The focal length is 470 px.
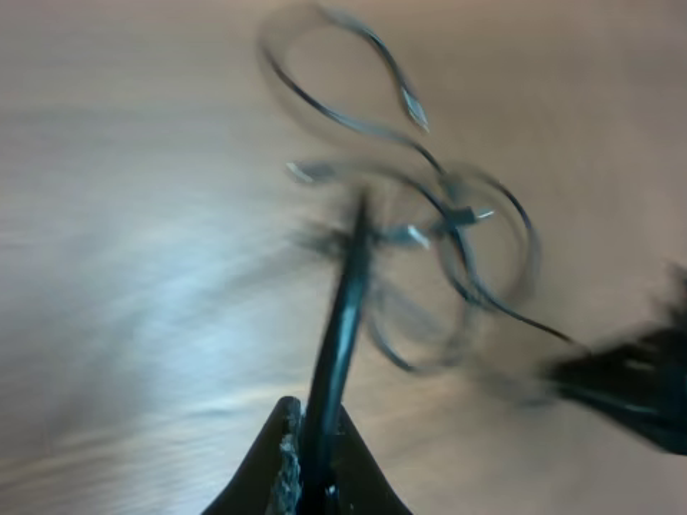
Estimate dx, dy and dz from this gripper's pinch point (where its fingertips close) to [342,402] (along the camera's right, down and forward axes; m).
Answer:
(0.005, 0.072, 0.244)

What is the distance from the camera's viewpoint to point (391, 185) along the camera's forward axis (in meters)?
0.407

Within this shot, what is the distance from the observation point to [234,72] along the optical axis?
36.2cm

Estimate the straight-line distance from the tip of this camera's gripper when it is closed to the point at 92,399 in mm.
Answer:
235

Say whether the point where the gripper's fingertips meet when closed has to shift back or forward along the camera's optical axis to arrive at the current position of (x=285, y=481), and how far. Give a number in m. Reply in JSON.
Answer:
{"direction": "back", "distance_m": 0.031}

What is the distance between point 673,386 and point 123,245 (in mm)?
336

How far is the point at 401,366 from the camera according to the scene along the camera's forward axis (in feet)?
1.223

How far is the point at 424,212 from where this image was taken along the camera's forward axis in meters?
0.416

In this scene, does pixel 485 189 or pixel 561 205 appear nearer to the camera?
pixel 485 189

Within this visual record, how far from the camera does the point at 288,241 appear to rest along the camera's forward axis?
13.86 inches

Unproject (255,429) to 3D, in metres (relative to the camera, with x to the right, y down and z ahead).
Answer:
(-0.060, 0.117, 0.311)

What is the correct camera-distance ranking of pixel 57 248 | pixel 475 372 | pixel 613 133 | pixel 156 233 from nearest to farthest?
pixel 57 248 → pixel 156 233 → pixel 475 372 → pixel 613 133

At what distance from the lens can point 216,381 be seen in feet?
1.005

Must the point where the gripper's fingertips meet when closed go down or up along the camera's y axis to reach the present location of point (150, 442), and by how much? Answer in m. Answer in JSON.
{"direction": "down", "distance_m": 0.081}

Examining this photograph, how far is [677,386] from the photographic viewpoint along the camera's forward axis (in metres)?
0.261

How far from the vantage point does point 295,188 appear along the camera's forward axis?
0.364 meters

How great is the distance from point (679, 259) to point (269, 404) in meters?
0.530

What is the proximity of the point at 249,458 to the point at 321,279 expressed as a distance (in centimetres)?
28.8

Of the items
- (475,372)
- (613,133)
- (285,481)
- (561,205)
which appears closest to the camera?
(285,481)

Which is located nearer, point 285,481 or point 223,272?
point 285,481

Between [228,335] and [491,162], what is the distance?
12.17 inches

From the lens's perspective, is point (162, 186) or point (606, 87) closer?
point (162, 186)

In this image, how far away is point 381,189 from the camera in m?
0.401

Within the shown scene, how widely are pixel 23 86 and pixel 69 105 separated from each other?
0.094 feet

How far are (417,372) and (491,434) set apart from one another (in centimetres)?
8.9

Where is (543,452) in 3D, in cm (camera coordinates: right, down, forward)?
(17.6, 17.3, 41.8)

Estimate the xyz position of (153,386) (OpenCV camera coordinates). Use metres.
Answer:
(-0.121, 0.082, 0.288)
